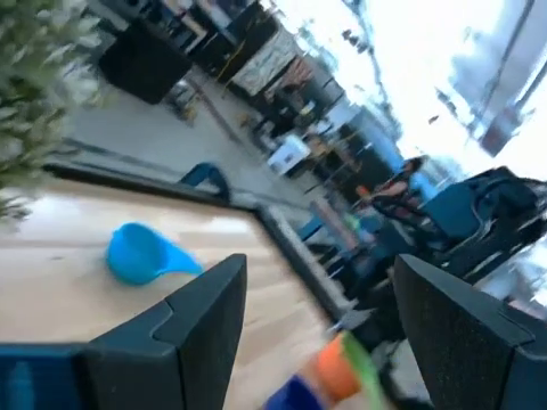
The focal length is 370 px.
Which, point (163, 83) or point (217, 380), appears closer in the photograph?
point (217, 380)

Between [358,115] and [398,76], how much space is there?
0.690m

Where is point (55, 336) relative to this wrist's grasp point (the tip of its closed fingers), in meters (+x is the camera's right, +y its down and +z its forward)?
(-0.183, 0.081, 0.179)

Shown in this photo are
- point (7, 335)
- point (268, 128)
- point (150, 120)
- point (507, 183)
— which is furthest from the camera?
point (268, 128)

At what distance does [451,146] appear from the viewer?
453.8 centimetres

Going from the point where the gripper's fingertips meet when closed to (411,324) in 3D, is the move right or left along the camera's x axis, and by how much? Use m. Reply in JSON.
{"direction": "right", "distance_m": 0.020}

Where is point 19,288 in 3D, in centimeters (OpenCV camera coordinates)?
(-19.7, 6.5, 29.4)

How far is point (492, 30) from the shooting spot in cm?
344.7

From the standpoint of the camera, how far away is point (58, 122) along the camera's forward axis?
154 millimetres

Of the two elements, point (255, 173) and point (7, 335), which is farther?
point (255, 173)

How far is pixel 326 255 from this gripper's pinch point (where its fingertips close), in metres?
2.412

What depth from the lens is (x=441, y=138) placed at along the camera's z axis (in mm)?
4570

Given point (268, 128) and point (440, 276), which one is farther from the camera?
point (268, 128)

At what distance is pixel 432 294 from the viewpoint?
82mm

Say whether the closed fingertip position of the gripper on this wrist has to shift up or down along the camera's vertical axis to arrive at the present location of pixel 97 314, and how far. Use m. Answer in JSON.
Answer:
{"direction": "down", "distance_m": 0.077}

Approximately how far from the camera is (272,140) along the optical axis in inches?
210.60

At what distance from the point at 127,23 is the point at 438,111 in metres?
3.665

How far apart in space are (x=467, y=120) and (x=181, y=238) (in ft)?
15.548

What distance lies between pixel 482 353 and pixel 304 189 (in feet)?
18.017

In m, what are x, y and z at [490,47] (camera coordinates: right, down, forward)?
(2.178, -1.585, 3.578)

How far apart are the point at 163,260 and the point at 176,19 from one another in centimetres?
377.0

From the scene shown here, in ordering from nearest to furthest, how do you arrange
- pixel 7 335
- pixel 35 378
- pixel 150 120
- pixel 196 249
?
pixel 35 378
pixel 7 335
pixel 196 249
pixel 150 120

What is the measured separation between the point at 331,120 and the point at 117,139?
3.112 meters

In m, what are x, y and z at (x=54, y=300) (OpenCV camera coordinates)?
(-0.180, 0.078, 0.309)

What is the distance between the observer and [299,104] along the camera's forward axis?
511.4cm

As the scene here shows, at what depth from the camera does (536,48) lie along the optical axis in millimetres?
3182

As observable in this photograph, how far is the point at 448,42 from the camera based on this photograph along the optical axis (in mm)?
3968
